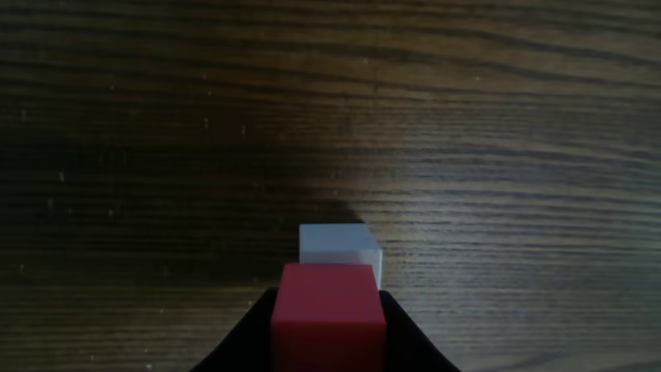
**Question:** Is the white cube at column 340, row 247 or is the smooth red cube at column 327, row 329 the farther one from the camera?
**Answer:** the white cube

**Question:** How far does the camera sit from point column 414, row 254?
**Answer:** 13.4 cm

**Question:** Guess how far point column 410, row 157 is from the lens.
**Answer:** 12.7 cm

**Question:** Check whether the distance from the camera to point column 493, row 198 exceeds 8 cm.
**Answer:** yes

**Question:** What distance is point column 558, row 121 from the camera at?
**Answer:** 12.9 cm

